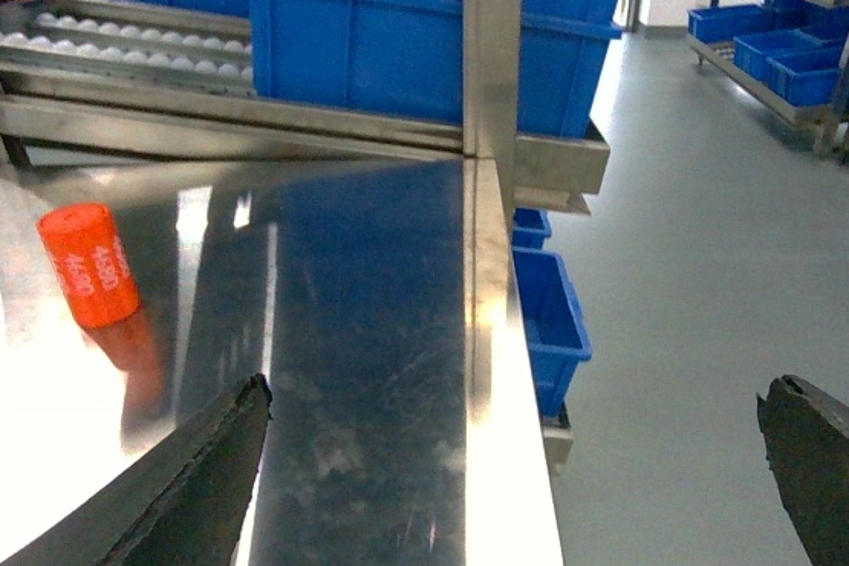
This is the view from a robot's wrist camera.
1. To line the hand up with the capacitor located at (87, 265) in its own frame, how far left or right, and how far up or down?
27.6 centimeters left; 15.4 centimeters down
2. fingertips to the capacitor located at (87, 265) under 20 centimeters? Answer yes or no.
No
